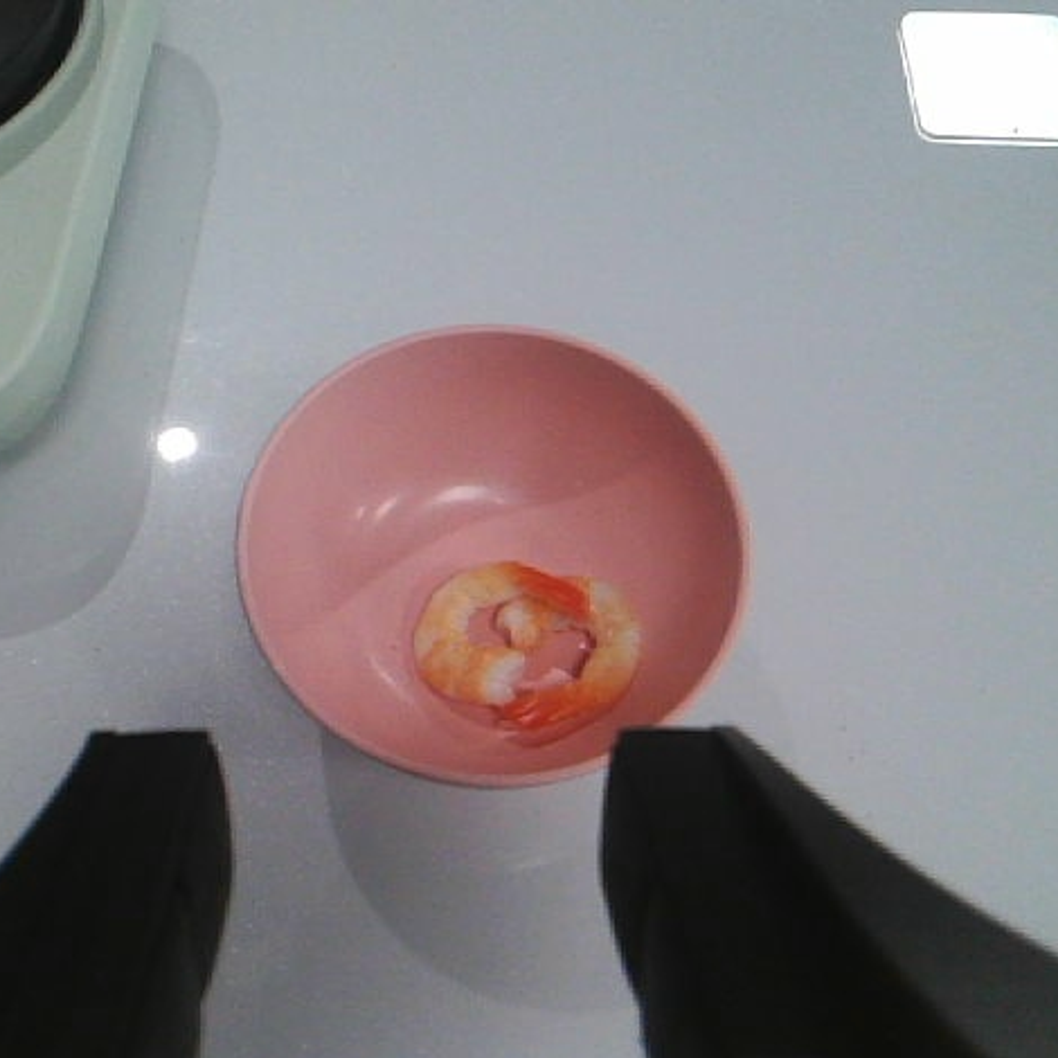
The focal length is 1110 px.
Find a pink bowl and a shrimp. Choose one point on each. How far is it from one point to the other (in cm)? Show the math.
Pink bowl: pixel (458, 449), depth ≈ 34.2 cm
Shrimp: pixel (464, 669), depth ≈ 32.2 cm
Offset across the image ≈ 6.5 cm
Depth offset = 34.2 - 32.2 = 2.0 cm
Straight-line distance = sqrt(offset across the image^2 + depth offset^2) = sqrt(6.5^2 + 2.0^2) = 6.8 cm
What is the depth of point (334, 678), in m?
0.307
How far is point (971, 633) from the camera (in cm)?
33.8
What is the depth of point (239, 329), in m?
0.401
